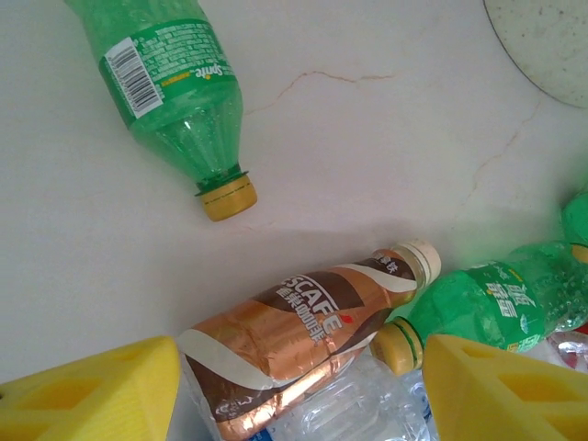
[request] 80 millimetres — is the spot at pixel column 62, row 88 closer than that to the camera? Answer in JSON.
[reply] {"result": false}
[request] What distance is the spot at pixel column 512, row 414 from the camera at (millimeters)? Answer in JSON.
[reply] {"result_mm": 57}
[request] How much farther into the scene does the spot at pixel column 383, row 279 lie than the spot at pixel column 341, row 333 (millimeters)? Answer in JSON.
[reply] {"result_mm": 29}
